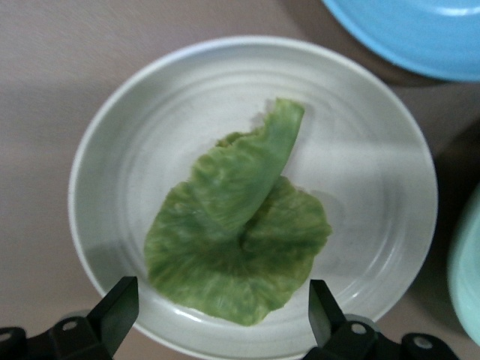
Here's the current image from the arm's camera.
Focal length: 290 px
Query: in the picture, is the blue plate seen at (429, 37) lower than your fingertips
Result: no
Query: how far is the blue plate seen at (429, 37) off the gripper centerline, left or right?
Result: 9.8 centimetres right
